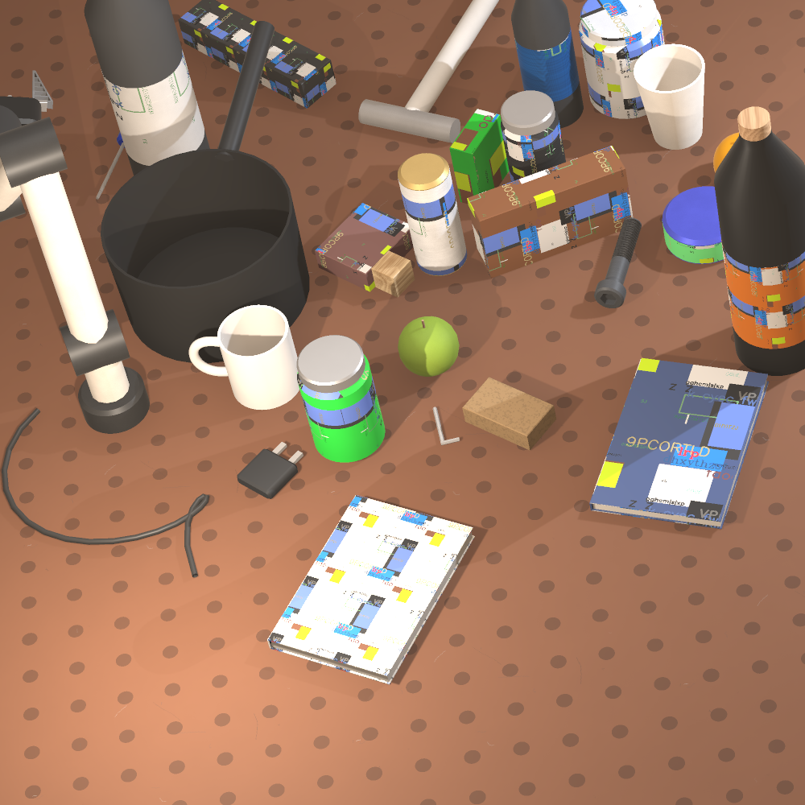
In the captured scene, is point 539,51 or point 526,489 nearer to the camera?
point 526,489

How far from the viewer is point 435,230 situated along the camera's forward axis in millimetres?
3442

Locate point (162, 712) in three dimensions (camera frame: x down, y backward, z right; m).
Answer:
(0.291, -3.176, -0.226)

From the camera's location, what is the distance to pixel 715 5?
3.71 m

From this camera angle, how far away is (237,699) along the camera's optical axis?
3.17 m

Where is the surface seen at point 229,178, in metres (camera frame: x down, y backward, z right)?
(-0.235, -3.535, -0.182)

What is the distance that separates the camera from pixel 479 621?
125.46 inches

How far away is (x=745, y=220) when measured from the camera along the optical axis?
3.18 meters

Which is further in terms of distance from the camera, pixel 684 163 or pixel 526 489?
pixel 684 163

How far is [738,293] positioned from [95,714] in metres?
0.74

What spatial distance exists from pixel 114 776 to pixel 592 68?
3.108 feet

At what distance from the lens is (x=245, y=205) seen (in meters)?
3.56

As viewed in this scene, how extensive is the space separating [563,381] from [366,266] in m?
0.26

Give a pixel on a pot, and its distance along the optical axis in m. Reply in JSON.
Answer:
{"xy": [207, 234], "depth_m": 3.587}

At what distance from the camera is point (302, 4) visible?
381.6 centimetres

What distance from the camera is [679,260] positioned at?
11.343 ft

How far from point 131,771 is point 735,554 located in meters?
0.60
